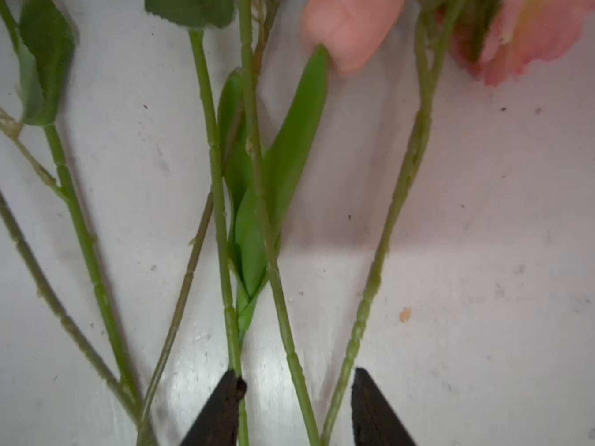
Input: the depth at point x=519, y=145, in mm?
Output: ~151 mm
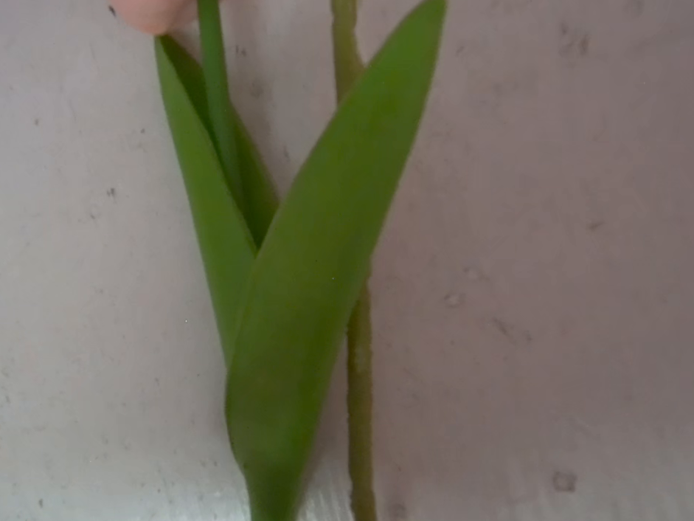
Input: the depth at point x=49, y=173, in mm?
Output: ~116 mm
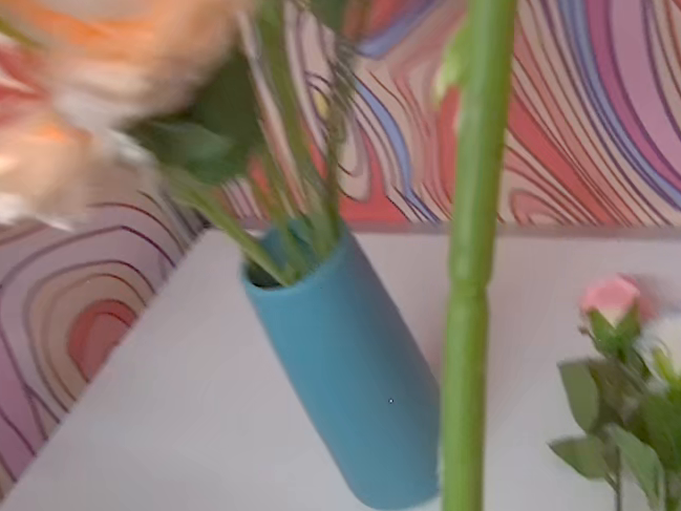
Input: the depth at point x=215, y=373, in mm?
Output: ~748 mm
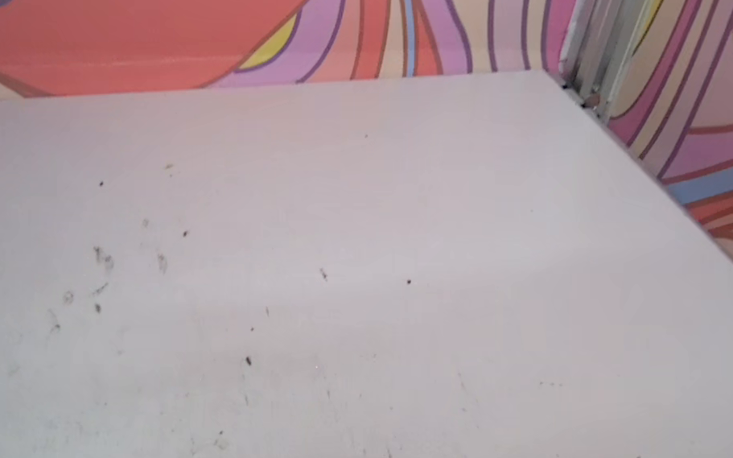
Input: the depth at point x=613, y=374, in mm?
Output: ~216 mm
